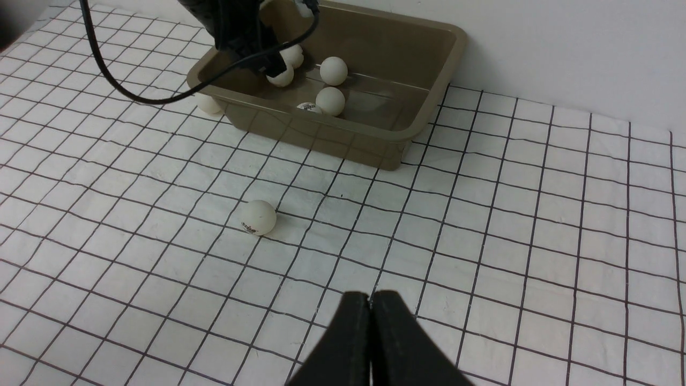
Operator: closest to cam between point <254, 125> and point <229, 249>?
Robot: point <229, 249>
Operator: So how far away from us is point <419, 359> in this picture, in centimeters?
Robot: roughly 8.3 centimetres
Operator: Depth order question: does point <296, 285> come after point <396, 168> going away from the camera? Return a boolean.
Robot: false
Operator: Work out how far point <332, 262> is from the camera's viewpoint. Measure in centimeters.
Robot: roughly 52.3 centimetres
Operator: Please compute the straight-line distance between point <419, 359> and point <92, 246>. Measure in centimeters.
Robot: roughly 56.3 centimetres
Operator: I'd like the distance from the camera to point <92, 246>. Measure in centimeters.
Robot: roughly 55.5 centimetres
